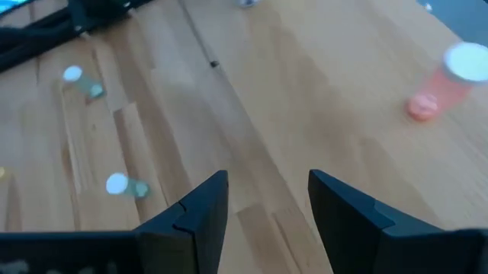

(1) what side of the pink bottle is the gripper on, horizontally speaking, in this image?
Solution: left
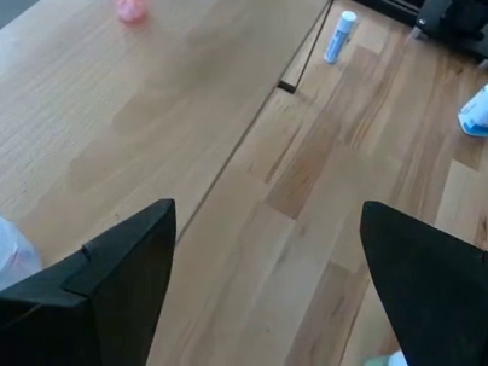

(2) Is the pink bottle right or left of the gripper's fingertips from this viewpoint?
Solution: left
